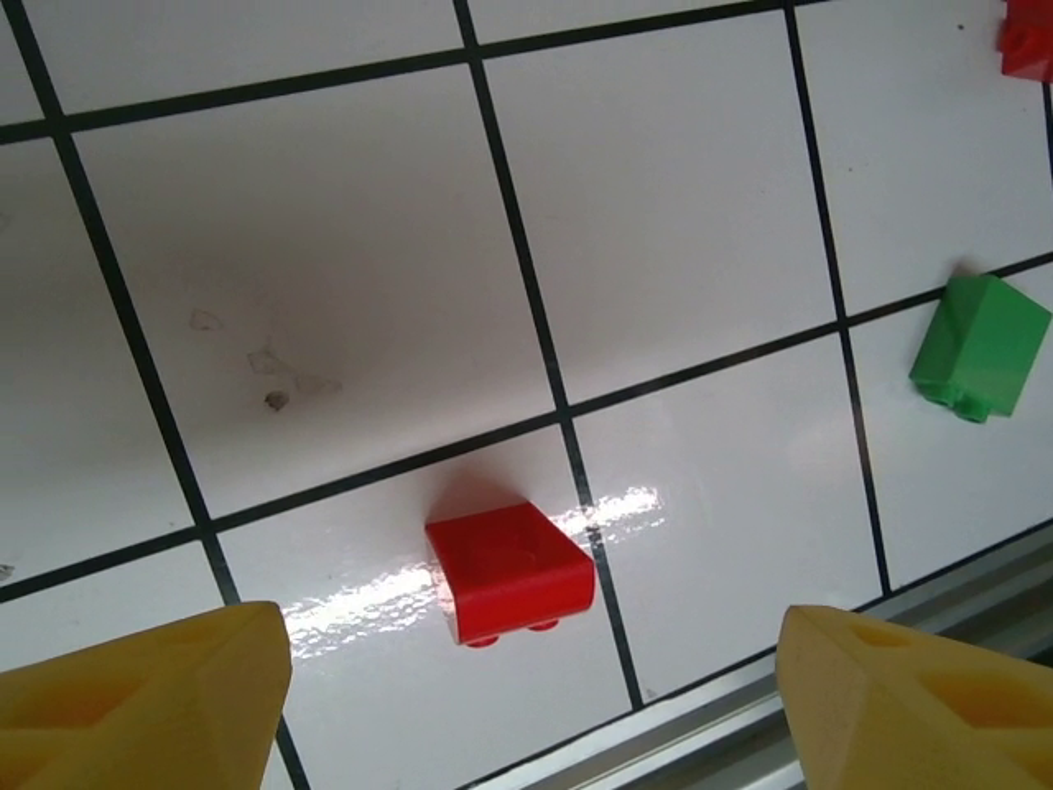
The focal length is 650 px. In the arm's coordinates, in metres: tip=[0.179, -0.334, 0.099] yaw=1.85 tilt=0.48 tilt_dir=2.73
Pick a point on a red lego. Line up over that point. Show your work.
Red lego: pixel (509, 570)
Spot straight below the gripper: (426, 492)
Error right in the picture ~ 0.012 m
Error up in the picture ~ -0.011 m
Picture right, in the arm's axes = (cos(yaw), sin(yaw)) = (cos(1.85), sin(1.85)) = (-0.276, 0.961)
Picture up, in the arm's axes = (-sin(yaw), cos(yaw)) = (-0.961, -0.276)
Move = error right * picture right + error up * picture up = 0.012 * (-0.276, 0.961) + (-0.011) * (-0.961, -0.276) = (0.007, 0.015) m
Target = tip + move = (0.179, -0.334) + (0.007, 0.015) = (0.186, -0.319) m
Length of the move = sqrt(0.007**2 + 0.015**2) = 0.017 m
Lined up before the move (within 0.02 m)? 0.017 < 0.02, so yes
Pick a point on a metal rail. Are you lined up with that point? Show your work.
Metal rail: pixel (923, 601)
Spot straight below the gripper: (426, 492)
Error right in the picture ~ 0.175 m
Error up in the picture ~ -0.051 m
Picture right, in the arm's axes = (cos(yaw), sin(yaw)) = (cos(1.85), sin(1.85)) = (-0.276, 0.961)
Picture up, in the arm's axes = (-sin(yaw), cos(yaw)) = (-0.961, -0.276)
Move = error right * picture right + error up * picture up = 0.175 * (-0.276, 0.961) + (-0.051) * (-0.961, -0.276) = (0.001, 0.182) m
Target = tip + move = (0.179, -0.334) + (0.001, 0.182) = (0.180, -0.152) m
Length of the move = sqrt(0.001**2 + 0.182**2) = 0.182 m
Lined up (within 0.02 m)? 0.182 >= 0.02, so no
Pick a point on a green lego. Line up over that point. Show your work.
Green lego: pixel (981, 348)
Spot straight below the gripper: (426, 492)
Error right in the picture ~ 0.179 m
Error up in the picture ~ 0.039 m
Picture right, in the arm's axes = (cos(yaw), sin(yaw)) = (cos(1.85), sin(1.85)) = (-0.276, 0.961)
Picture up, in the arm's axes = (-sin(yaw), cos(yaw)) = (-0.961, -0.276)
Move = error right * picture right + error up * picture up = 0.179 * (-0.276, 0.961) + 0.039 * (-0.961, -0.276) = (-0.087, 0.161) m
Target = tip + move = (0.179, -0.334) + (-0.087, 0.161) = (0.092, -0.173) m
Length of the move = sqrt((-0.087)**2 + 0.161**2) = 0.183 m
Lined up before the move (within 0.02 m)? 0.183 >= 0.02, so no
